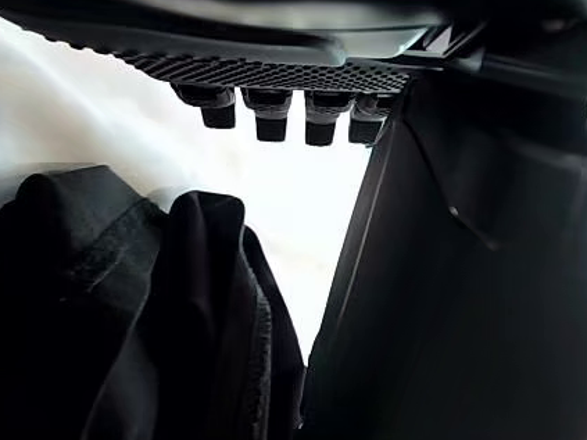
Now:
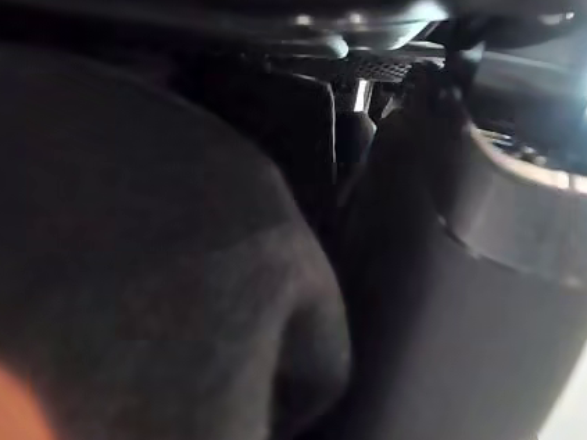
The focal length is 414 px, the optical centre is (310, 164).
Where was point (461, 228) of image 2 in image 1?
moved
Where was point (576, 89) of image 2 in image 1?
moved
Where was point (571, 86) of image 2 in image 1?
moved
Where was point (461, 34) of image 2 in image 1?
on the gripper
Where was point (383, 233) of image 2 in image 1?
on the gripper
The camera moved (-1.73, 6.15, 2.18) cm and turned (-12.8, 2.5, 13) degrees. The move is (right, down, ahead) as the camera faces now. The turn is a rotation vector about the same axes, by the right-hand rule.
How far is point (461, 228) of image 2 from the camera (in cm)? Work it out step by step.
Same point in image 1: it moved, so can't triangulate
Estimated depth ≈ 5.6 cm
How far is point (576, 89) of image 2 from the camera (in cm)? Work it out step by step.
Same point in image 1: it moved, so can't triangulate
Estimated depth ≈ 6.1 cm
